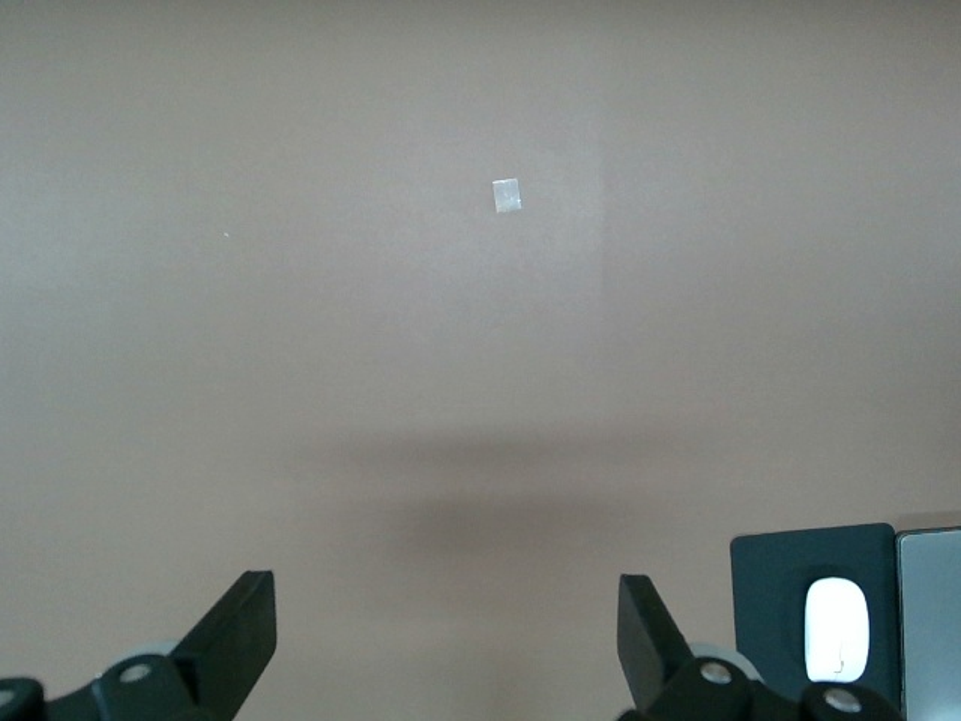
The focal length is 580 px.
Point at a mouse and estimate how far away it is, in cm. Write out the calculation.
Location: (835, 607)
Edges: (805, 629), (868, 629)
Span in the image = 868 - 805 = 63 px
Real span ≈ 5.9 cm
Depth = focal length × real span / span in the image = 580 × 5.9 / 63 = 54.3 cm
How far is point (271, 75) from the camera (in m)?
0.553
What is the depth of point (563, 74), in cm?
54.3
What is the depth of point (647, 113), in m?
0.544
